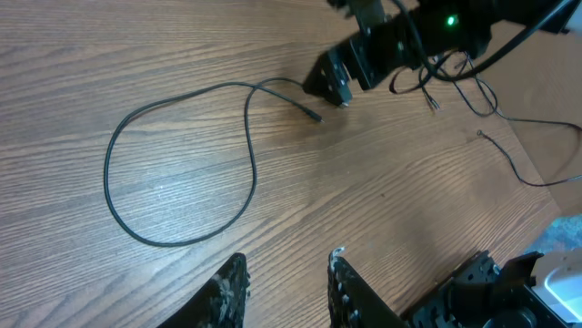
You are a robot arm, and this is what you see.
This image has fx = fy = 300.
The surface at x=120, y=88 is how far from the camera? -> That's 37.3 cm.
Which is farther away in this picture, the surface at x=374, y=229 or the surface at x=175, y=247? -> It's the surface at x=374, y=229.
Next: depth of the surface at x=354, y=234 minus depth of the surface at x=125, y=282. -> It's 14.9 cm deeper.
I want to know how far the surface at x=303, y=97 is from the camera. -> Approximately 50.6 cm.
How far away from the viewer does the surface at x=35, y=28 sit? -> I'd say 35.4 cm.
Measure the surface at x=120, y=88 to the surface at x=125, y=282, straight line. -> Just about 23.4 cm.
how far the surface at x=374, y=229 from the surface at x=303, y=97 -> The distance is about 24.7 cm.
